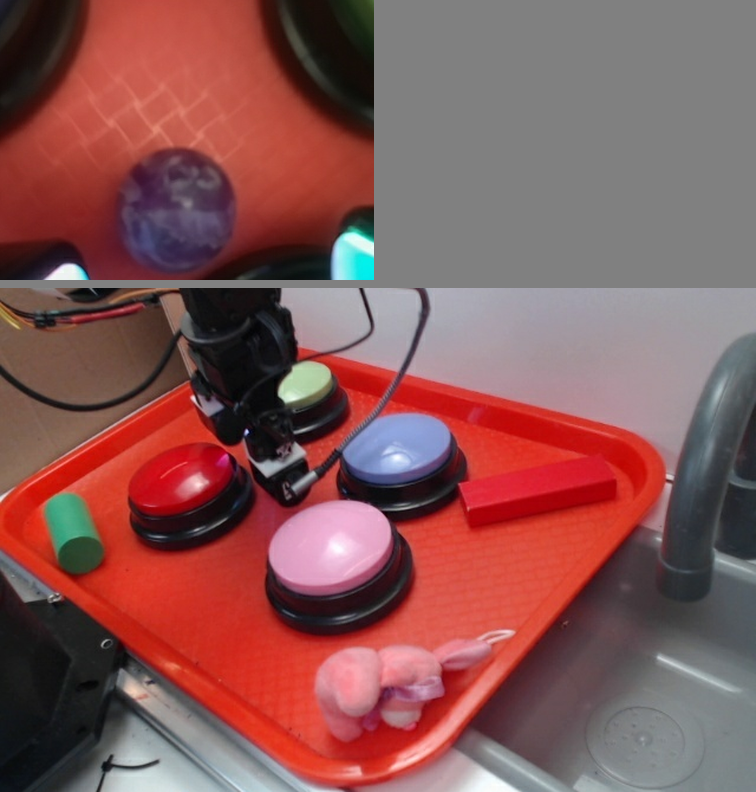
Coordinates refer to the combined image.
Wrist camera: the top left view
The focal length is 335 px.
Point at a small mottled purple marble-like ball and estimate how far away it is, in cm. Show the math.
Pixel: (178, 209)
Endpoints: (176, 147), (176, 272)
Apparent size = 272 - 147 = 125 px
True size: about 2.4 cm
Depth = focal length * true size / apparent size = 335 * 2.4 / 125 = 6.4 cm
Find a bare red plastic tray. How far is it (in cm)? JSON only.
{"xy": [184, 45], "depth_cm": 8.9}
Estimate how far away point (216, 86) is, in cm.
9.0
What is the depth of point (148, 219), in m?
0.061
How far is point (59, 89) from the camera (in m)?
0.079
